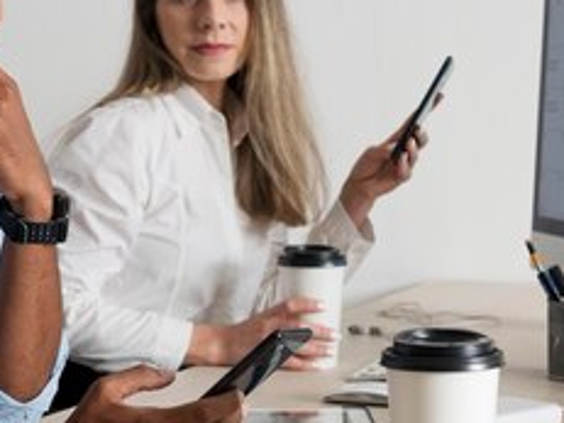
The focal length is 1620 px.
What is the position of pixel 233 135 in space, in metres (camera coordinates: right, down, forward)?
(-0.08, -0.13, 2.71)

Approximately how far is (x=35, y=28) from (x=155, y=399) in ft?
5.61

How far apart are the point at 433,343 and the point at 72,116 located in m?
2.25

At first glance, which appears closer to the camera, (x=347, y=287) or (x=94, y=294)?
(x=94, y=294)

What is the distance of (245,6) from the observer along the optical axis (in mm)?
2676

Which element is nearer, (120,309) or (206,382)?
(206,382)

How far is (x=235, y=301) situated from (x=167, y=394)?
2.60 ft

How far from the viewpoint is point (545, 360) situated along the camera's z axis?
2035 mm

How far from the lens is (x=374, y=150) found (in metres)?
2.58

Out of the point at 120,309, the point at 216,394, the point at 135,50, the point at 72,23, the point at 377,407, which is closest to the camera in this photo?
the point at 216,394

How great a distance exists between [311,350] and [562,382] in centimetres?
29

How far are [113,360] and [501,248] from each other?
1.07m

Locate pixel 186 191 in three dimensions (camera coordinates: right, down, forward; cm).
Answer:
(-15, -3, 252)

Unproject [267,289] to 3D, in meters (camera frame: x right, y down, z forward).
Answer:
(-0.02, 0.12, 2.60)

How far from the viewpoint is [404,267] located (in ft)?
10.3

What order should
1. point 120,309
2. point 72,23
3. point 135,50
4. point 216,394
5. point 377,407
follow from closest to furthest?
point 216,394 < point 377,407 < point 120,309 < point 135,50 < point 72,23

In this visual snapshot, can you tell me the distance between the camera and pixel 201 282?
254cm

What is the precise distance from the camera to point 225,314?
255 centimetres

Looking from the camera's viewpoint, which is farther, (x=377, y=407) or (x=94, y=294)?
(x=94, y=294)

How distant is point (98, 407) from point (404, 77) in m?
1.92

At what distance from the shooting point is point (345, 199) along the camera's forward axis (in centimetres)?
261

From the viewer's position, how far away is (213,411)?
1247 mm

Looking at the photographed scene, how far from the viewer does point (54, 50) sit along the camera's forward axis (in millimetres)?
3307
